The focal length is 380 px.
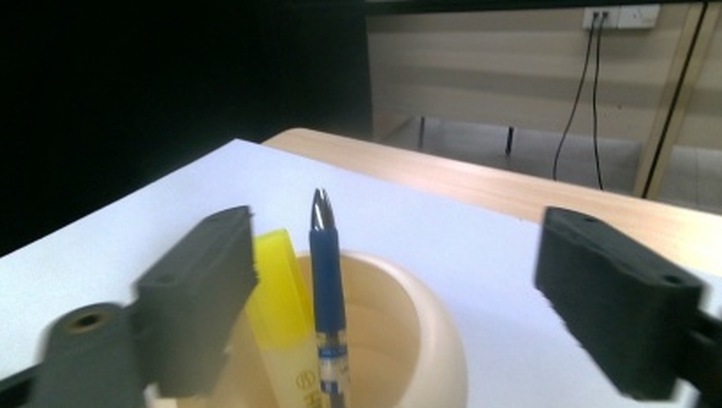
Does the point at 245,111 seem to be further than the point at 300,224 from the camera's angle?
Yes

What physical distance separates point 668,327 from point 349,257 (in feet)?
0.339

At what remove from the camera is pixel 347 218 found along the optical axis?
340 mm

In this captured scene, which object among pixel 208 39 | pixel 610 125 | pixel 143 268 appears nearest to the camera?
pixel 143 268

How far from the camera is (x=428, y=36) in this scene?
138.5 centimetres

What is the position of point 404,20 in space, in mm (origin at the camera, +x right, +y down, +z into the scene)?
(159, -679, 1406)

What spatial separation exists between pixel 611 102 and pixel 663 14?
0.836ft

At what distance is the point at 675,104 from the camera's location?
109.4 cm

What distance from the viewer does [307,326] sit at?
0.475 ft

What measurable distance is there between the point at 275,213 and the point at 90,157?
45.0cm

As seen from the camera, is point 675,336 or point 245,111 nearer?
point 675,336

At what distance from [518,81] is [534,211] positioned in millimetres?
1100

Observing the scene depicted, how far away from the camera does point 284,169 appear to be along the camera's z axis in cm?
43.7

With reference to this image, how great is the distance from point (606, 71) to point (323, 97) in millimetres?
856

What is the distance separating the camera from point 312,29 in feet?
3.323

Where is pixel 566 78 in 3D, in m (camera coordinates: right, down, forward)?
(0.648, -0.398, 1.203)

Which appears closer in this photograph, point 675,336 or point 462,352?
point 675,336

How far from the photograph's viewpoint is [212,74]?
0.785 metres

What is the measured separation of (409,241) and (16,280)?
344 millimetres

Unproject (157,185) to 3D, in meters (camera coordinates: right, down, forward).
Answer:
(-0.242, -0.022, 0.453)

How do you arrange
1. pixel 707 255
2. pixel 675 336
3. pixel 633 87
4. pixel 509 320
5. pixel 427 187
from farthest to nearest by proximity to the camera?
1. pixel 633 87
2. pixel 427 187
3. pixel 707 255
4. pixel 509 320
5. pixel 675 336

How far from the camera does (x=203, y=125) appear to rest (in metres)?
0.778

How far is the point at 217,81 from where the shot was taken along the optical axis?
798 millimetres
